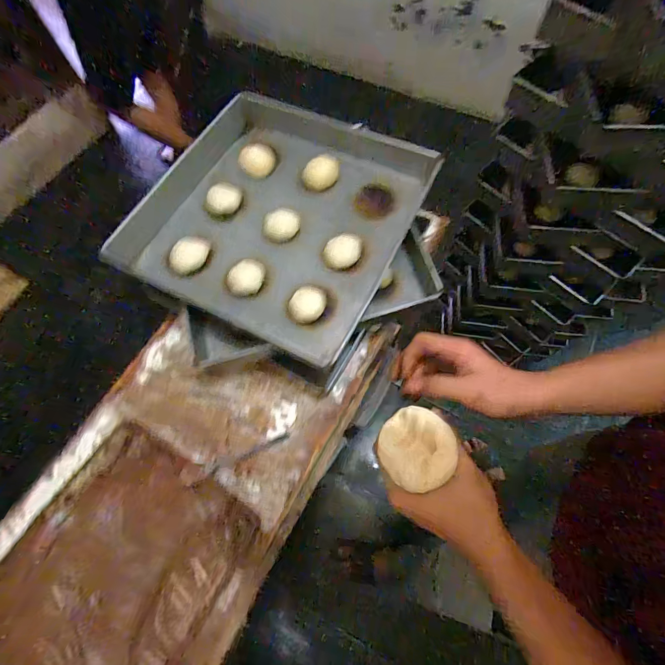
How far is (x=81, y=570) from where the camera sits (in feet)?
1.719

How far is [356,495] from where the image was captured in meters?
0.580

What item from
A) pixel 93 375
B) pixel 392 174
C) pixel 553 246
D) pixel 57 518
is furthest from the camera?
pixel 93 375

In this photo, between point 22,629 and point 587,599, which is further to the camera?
point 22,629

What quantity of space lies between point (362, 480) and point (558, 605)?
1.068ft

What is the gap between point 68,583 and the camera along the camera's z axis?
1.691 ft

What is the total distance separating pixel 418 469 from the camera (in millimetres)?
314

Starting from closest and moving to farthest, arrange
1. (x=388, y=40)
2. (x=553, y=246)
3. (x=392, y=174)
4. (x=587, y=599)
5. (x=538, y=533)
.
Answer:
(x=587, y=599)
(x=538, y=533)
(x=388, y=40)
(x=392, y=174)
(x=553, y=246)

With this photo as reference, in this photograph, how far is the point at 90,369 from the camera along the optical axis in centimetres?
95.0

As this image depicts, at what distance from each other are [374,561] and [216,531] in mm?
247

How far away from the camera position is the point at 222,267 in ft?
2.016

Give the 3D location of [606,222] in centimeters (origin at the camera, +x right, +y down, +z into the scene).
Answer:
(51.3, -20.6, 67.8)

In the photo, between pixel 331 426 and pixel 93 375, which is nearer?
pixel 331 426

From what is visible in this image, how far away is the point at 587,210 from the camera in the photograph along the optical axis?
2.200 ft

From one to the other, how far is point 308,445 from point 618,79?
0.696 m

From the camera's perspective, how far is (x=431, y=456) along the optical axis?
12.50 inches

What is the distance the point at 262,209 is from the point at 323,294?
21.5 centimetres

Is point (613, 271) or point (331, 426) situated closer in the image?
point (331, 426)

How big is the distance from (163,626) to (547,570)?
51.3 cm

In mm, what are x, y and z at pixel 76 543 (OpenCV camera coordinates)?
(-377, 311, 532)

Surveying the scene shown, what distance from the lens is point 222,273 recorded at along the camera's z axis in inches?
24.21

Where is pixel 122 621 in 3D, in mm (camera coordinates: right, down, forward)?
(-297, 408, 510)

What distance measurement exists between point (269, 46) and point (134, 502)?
73.6cm
